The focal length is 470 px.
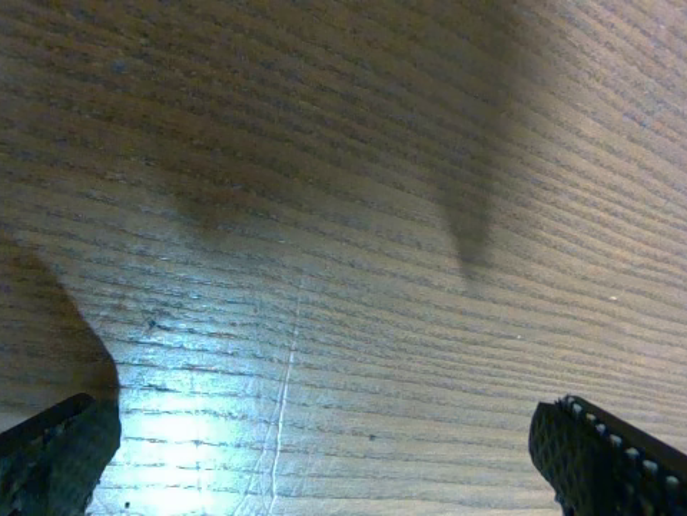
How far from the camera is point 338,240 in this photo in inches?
4.18

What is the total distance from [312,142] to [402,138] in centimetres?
2.1

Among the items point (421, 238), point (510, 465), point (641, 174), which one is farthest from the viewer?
point (510, 465)

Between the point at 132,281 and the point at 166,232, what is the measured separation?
12 millimetres

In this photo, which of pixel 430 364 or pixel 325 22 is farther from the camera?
pixel 430 364

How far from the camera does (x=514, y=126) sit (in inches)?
4.48

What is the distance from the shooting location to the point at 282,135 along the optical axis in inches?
3.69

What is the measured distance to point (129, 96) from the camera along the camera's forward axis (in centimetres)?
8.1

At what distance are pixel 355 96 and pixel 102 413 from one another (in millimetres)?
85

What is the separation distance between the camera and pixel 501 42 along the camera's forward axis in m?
0.105

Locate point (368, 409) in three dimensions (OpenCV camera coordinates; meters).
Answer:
(0.007, 0.041, 0.127)

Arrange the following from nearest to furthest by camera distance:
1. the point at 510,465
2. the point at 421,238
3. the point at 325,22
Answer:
the point at 325,22
the point at 421,238
the point at 510,465

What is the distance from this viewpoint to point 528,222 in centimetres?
12.6

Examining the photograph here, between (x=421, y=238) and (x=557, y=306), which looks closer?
(x=421, y=238)

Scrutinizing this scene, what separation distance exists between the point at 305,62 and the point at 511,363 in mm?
105

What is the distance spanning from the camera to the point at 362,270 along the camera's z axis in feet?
0.365

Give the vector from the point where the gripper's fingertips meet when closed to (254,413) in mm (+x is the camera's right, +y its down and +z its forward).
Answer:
(-18, 4, 18)

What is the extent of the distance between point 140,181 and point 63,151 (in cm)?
1.4

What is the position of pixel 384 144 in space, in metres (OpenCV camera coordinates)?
(0.009, -0.025, 0.103)

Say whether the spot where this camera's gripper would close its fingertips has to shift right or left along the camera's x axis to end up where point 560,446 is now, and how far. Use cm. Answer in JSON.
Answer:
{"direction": "right", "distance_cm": 4.8}

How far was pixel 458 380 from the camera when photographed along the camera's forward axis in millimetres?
136

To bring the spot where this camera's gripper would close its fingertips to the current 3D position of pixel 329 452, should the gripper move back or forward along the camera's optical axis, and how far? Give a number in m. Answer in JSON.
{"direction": "forward", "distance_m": 0.032}

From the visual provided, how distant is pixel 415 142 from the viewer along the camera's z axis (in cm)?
10.5

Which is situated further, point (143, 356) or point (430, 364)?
point (430, 364)

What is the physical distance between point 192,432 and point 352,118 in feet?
0.265

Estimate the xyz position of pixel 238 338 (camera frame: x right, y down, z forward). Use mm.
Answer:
(-24, 18, 105)

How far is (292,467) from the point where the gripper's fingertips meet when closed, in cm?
3.8
